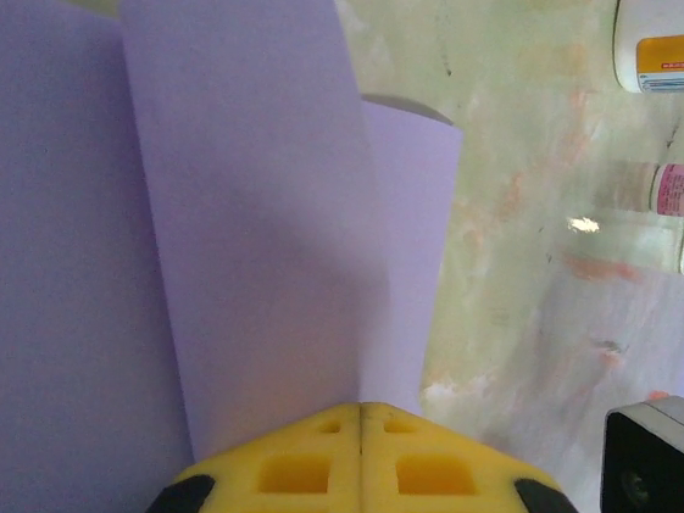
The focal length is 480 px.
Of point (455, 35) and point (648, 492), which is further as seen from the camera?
point (648, 492)

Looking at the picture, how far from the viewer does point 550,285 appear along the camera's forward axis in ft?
0.560

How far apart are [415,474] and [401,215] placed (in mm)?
46

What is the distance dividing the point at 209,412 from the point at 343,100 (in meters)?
0.050

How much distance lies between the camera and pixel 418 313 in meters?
0.107

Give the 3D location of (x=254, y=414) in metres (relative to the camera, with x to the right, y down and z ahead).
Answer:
(-0.013, 0.024, 0.074)

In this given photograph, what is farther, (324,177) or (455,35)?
(455,35)

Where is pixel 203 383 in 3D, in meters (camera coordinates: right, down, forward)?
(-0.019, 0.018, 0.068)

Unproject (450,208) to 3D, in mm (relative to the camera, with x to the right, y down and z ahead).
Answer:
(25, -11, 111)

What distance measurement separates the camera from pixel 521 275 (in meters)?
0.149

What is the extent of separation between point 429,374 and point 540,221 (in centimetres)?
6.7

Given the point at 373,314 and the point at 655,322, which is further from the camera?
the point at 655,322

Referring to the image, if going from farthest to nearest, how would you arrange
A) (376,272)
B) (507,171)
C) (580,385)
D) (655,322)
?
(655,322) > (580,385) > (507,171) > (376,272)

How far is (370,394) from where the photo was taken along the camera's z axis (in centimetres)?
9.1

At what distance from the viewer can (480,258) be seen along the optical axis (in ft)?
0.417

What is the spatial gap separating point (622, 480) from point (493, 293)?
0.072m

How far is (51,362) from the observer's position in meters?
0.056

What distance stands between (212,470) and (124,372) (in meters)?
0.018

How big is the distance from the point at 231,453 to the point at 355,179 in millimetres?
45

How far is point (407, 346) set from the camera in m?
0.106

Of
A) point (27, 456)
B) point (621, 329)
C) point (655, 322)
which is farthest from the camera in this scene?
point (655, 322)

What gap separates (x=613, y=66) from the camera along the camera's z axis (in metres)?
0.175

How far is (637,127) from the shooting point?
21.5 cm
